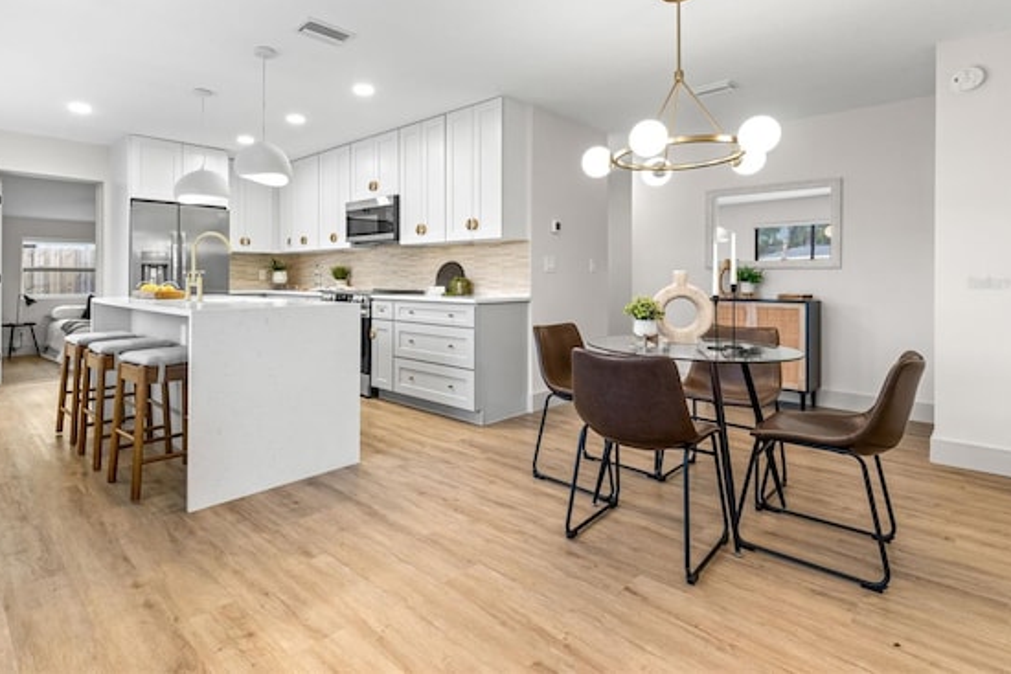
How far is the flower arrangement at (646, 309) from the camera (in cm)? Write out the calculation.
Edges: (624, 308), (662, 309)
True size ≈ 18.3 cm
Apparent size = √((662 − 624)² + (309 − 308)²) = 38 px
Focal length ≈ 550 px
Distance from the camera = focal length × true size / apparent size = 550 × 18.3 / 38 = 264.9 cm
